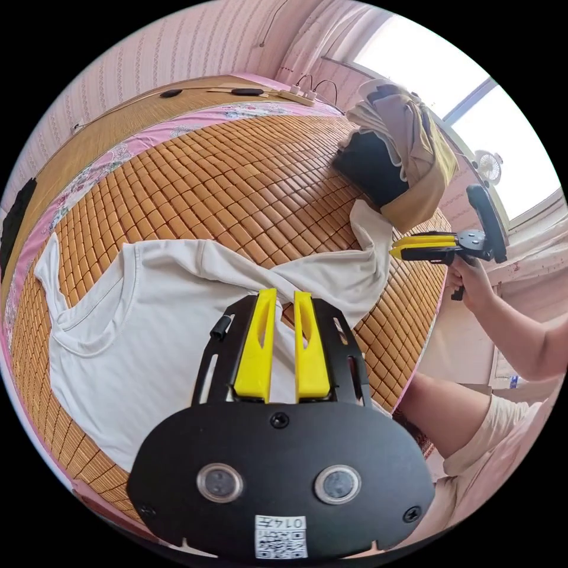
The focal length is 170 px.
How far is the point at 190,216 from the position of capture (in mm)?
253

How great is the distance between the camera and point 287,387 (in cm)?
22.6

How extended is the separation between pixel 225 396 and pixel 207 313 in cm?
18.9

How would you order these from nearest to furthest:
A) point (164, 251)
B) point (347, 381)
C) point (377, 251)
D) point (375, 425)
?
point (375, 425) < point (347, 381) < point (164, 251) < point (377, 251)

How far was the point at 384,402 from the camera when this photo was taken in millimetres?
272

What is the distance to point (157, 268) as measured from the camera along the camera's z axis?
0.693 ft

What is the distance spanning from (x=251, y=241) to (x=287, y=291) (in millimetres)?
107

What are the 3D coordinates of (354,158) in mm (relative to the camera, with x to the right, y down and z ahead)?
(184, -357, 351)

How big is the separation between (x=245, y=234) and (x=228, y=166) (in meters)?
0.195

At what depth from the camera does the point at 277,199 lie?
1.035 feet

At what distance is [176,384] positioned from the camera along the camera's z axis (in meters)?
0.183

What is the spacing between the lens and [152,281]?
20.6 cm

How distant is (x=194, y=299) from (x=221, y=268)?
6.1 cm

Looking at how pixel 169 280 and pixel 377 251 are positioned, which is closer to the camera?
pixel 169 280

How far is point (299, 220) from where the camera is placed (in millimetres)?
315

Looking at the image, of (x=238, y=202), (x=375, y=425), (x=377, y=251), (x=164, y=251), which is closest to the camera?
(x=375, y=425)

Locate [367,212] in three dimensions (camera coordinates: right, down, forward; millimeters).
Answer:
(216, -207, 387)

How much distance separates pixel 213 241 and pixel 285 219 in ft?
0.473

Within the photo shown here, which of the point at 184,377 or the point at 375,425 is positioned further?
the point at 184,377

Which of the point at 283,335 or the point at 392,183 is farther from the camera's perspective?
the point at 392,183

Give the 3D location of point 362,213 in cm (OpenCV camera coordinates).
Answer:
(19.4, -19.5, 37.8)

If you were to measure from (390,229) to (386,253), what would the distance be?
0.100m

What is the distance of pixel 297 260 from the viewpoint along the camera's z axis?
0.279 metres
